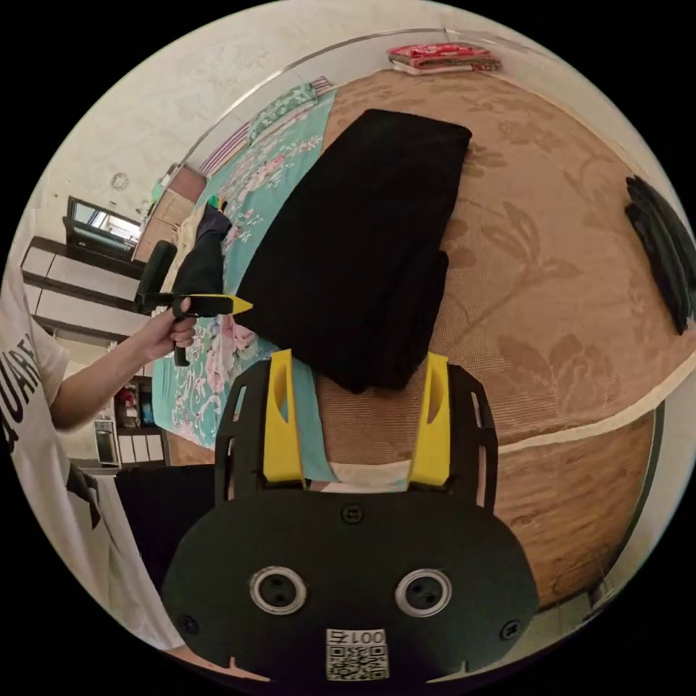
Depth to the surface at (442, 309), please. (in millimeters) 192 mm, roughly.
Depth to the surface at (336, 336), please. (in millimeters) 229 mm, roughly.
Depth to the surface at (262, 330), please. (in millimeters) 281 mm, roughly.
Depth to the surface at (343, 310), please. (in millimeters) 228 mm, roughly.
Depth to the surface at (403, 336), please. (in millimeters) 194 mm, roughly.
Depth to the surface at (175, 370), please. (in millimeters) 518 mm, roughly.
